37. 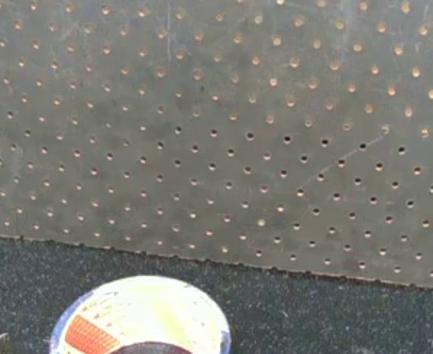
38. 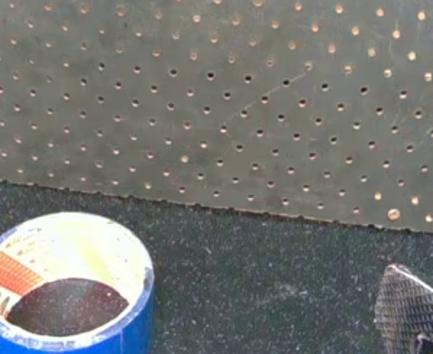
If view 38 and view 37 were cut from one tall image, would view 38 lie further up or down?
down

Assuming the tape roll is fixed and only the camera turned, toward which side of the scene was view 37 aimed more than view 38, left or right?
left

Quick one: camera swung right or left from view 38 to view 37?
left

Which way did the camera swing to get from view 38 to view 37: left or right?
left

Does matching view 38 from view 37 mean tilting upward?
no

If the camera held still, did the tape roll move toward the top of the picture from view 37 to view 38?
yes

